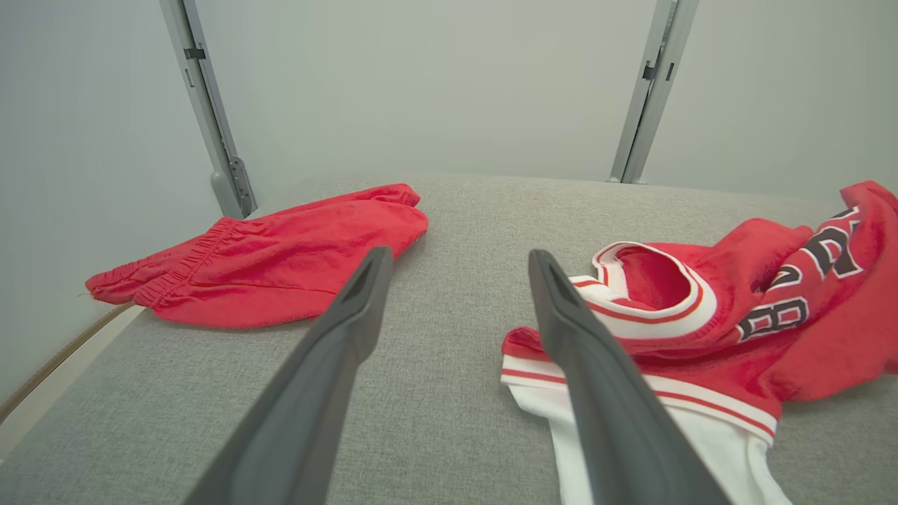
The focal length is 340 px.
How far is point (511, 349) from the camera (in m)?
0.210
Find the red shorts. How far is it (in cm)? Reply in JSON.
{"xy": [273, 245], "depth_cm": 27.5}
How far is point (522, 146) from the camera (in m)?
0.824
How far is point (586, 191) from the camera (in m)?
0.453
